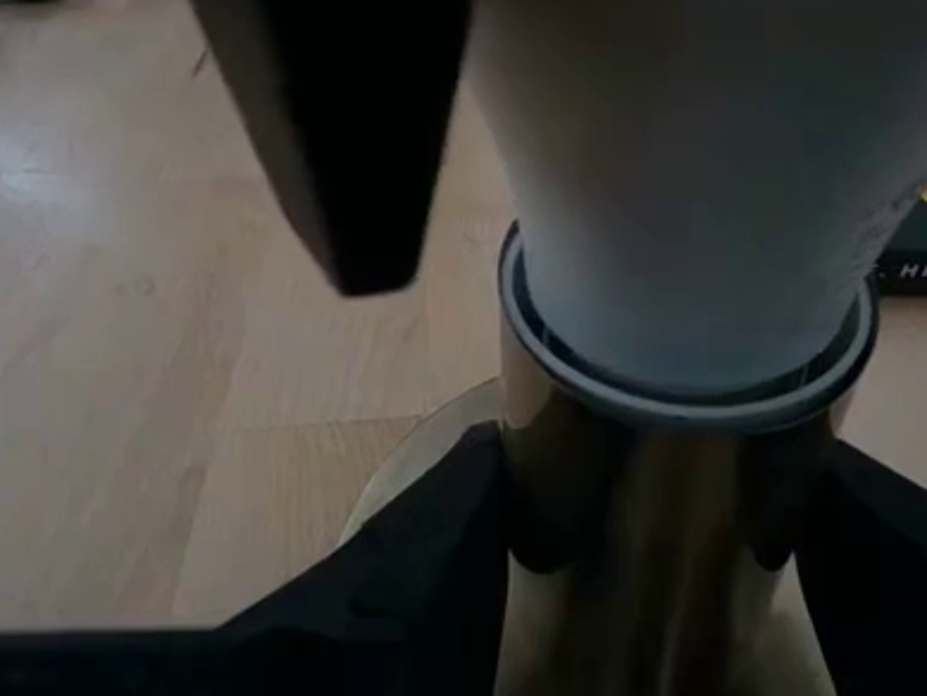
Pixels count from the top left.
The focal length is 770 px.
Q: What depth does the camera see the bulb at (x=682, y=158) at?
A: 0.051 meters
